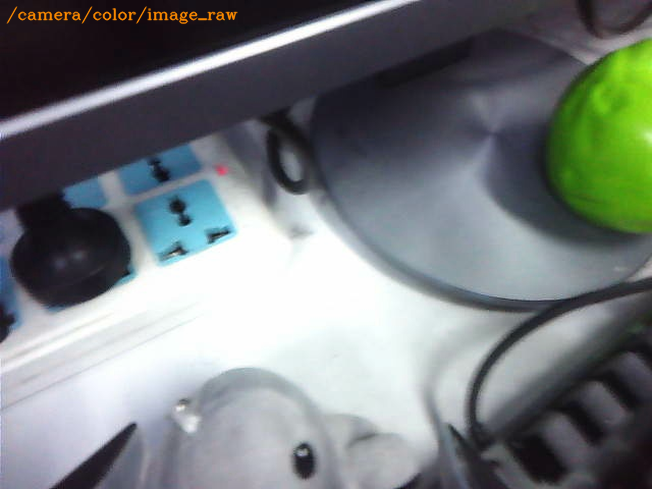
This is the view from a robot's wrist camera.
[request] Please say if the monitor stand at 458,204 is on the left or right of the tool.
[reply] Right.
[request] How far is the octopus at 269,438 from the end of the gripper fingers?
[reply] 3.0 cm.
